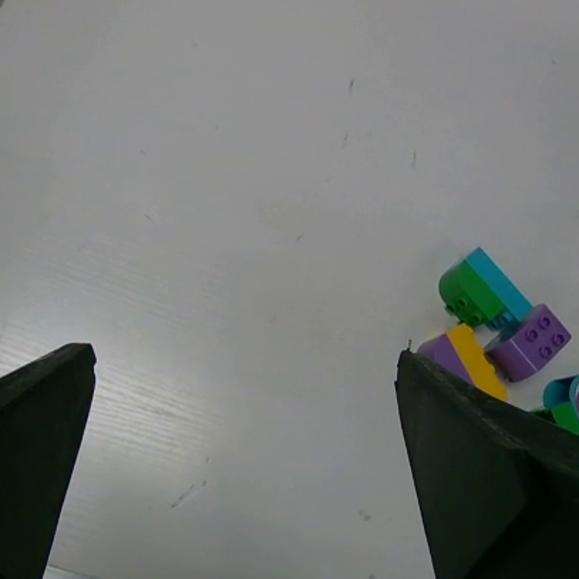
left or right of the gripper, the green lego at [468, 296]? right
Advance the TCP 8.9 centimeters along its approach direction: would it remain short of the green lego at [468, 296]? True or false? true
